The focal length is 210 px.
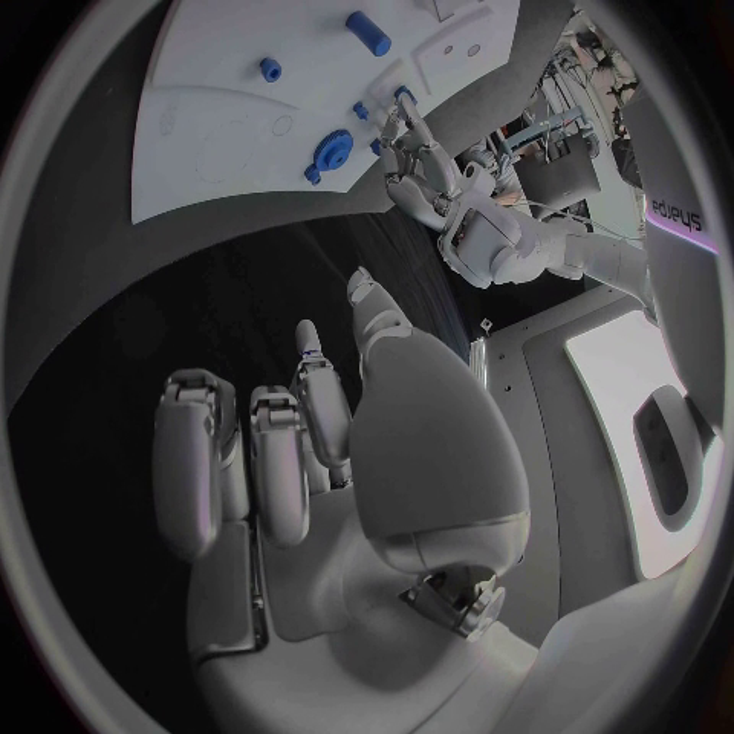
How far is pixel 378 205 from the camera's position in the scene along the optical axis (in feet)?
2.07

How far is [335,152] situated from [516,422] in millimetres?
2167

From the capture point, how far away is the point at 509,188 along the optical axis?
1082mm

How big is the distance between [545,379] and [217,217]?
261.5 centimetres

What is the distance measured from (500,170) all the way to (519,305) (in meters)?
2.20

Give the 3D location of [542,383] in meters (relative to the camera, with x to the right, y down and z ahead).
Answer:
(1.916, 0.143, 1.684)

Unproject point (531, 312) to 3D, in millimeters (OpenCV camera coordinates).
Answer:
(2641, -665, 2516)

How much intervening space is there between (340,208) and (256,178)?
31.7cm

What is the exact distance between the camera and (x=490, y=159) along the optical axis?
1.20 metres

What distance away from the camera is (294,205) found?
31.3 cm

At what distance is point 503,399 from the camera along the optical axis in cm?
191.3

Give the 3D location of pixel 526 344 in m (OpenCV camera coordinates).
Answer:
(2.203, -0.228, 2.217)

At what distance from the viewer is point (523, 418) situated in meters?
1.59

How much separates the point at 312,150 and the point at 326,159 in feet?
0.07

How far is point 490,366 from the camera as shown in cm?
243.8

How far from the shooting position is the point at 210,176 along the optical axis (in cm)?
13.8

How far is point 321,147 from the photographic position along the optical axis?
207 millimetres
